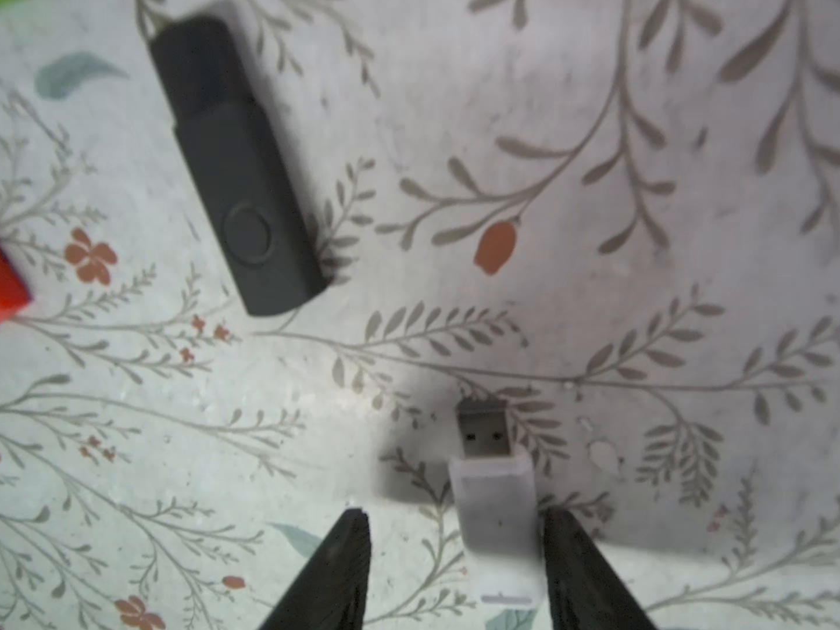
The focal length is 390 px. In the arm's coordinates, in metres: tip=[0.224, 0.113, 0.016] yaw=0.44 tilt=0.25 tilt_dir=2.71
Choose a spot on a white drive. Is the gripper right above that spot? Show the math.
White drive: pixel (497, 526)
Going straight down, the gripper lands at: (462, 515)
Gap right in the image ≈ 0.009 m
Gap up in the image ≈ -0.002 m
Image right, in the arm's axes = (cos(yaw), sin(yaw)) = (cos(0.44), sin(0.44)) = (0.905, 0.426)
Image up, in the arm's axes = (-sin(yaw), cos(yaw)) = (-0.426, 0.905)
Move = gap right × image right + gap up × image up = 0.009 × (0.905, 0.426) + (-0.002) × (-0.426, 0.905) = (0.009, 0.002) m
Goal = tip + move = (0.224, 0.113) + (0.009, 0.002) = (0.233, 0.115) m
Length of the move = √(0.009² + 0.002²) = 0.009 m
Lined up (within 0.02 m)? 0.009 < 0.02, so yes
